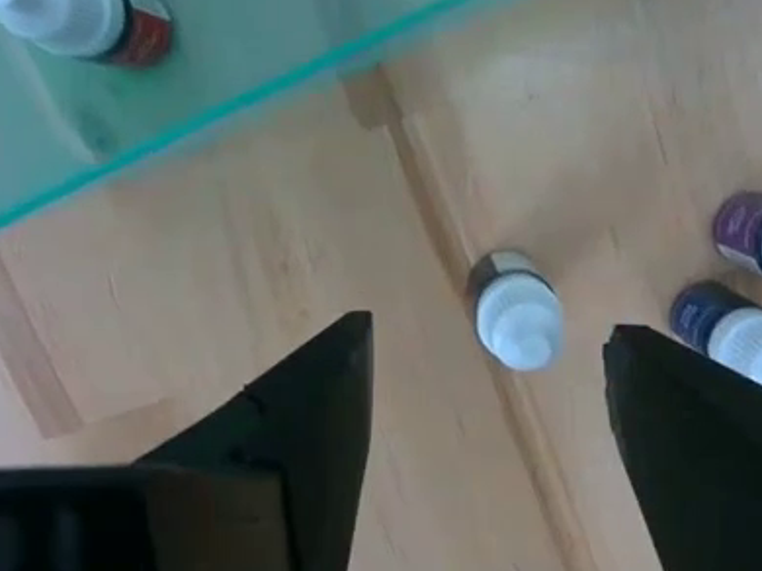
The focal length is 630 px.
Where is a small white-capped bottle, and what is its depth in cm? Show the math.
Location: (508, 288)
Edges: (474, 318), (559, 302)
Size in the image = sqrt((559 - 474)^2 + (318 - 302)^2) = 86 px
Actual size ≈ 1.8 cm
Distance from the camera = focal length * actual size / size in the image = 630 * 1.8 / 86 = 13.2 cm
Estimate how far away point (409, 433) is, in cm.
16.8
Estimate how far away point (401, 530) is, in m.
0.173
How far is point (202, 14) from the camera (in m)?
0.149
